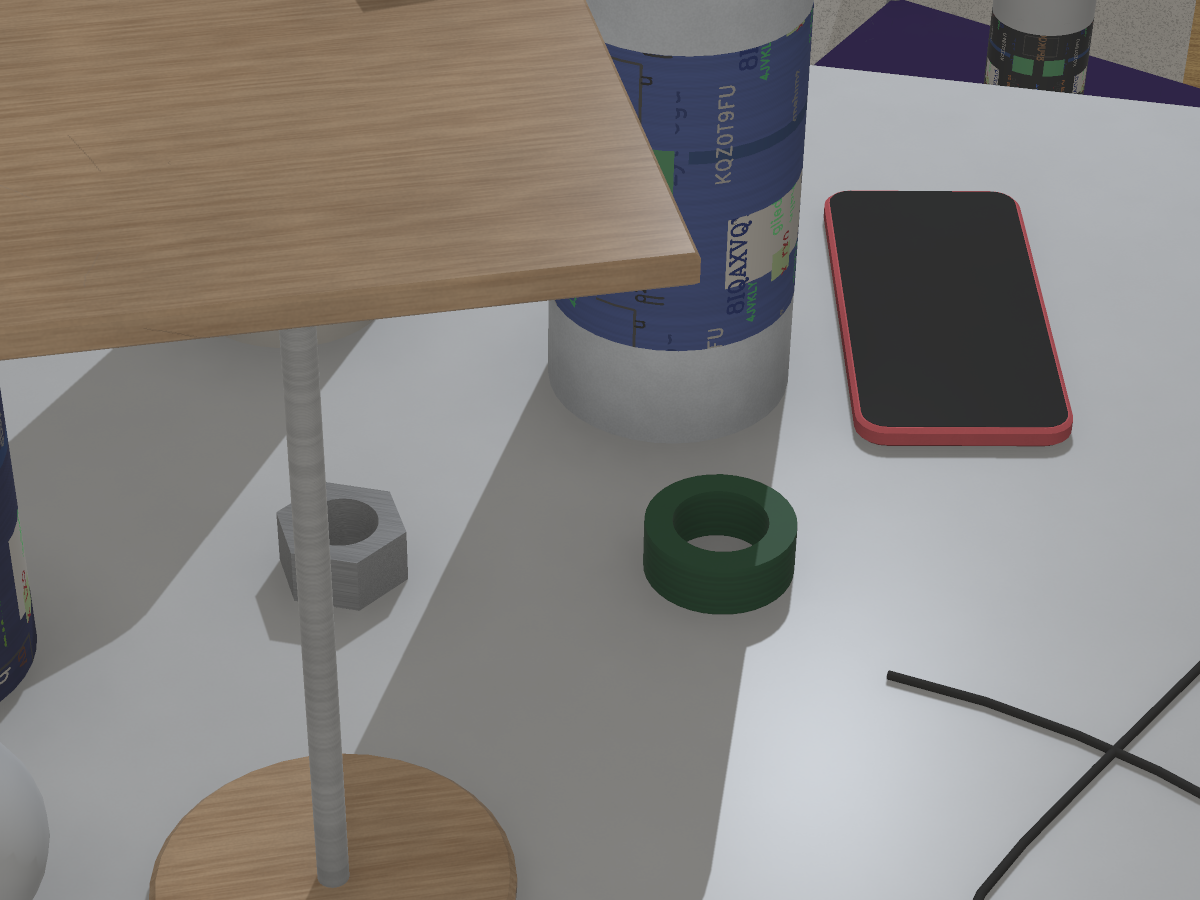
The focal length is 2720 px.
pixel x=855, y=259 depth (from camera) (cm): 104
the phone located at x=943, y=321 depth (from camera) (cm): 101
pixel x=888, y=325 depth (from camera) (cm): 101
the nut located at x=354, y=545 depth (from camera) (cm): 88
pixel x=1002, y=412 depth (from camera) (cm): 97
